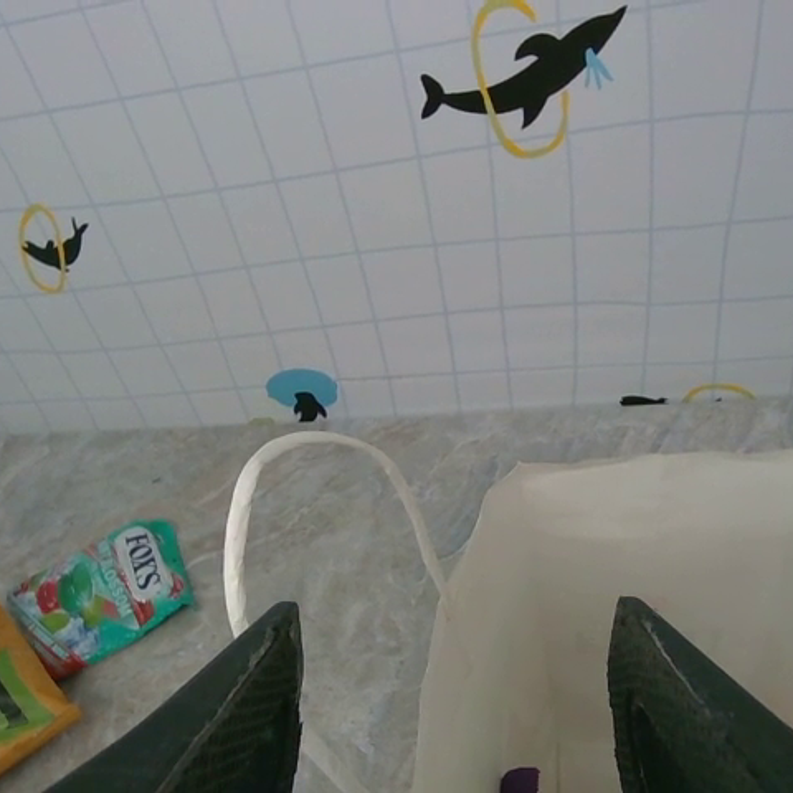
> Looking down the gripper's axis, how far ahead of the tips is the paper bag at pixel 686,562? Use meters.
0.152 meters.
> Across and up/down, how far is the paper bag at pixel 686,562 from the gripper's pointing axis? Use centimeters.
Right 10.2 centimeters / down 11.5 centimeters.
